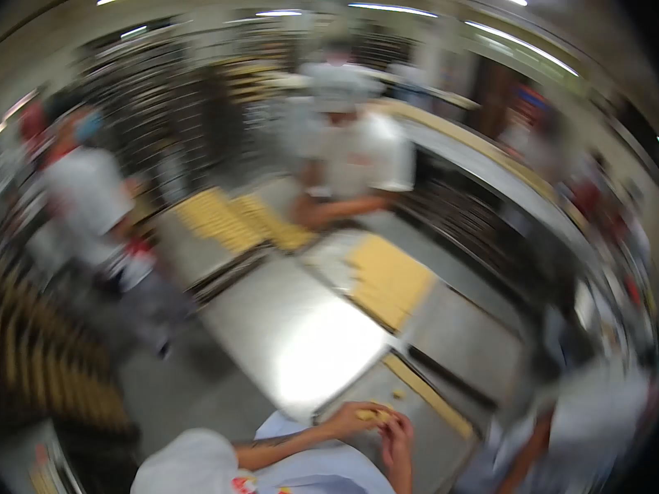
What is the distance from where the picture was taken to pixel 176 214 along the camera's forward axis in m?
0.90

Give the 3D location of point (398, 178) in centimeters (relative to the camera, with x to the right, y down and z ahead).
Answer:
(26.8, -26.4, 93.0)

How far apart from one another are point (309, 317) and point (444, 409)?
51.6 centimetres

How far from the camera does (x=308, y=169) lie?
4.076 ft

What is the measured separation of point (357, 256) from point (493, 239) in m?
1.50

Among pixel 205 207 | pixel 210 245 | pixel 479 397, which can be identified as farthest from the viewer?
pixel 205 207

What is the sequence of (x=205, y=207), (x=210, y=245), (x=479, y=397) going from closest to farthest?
(x=479, y=397) < (x=210, y=245) < (x=205, y=207)

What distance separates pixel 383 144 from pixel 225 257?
27.56 inches

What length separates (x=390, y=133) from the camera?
0.89m

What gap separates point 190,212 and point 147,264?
12.16 inches

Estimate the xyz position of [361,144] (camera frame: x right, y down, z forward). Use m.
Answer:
(0.127, -0.385, 0.899)

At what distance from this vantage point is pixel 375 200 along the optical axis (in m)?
1.07

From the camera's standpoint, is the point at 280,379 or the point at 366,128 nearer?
the point at 280,379

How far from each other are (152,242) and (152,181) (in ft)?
3.56

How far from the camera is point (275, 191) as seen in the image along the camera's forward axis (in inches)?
46.20

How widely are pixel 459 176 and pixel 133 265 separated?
81.99 inches

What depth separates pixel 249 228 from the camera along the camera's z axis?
89.8 centimetres

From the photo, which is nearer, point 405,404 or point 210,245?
point 405,404

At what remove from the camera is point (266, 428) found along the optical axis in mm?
530

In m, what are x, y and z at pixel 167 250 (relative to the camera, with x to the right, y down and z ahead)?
(-0.639, 0.015, 0.852)

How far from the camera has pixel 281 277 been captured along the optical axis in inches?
33.37

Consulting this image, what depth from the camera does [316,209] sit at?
979mm

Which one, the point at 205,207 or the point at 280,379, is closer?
the point at 280,379
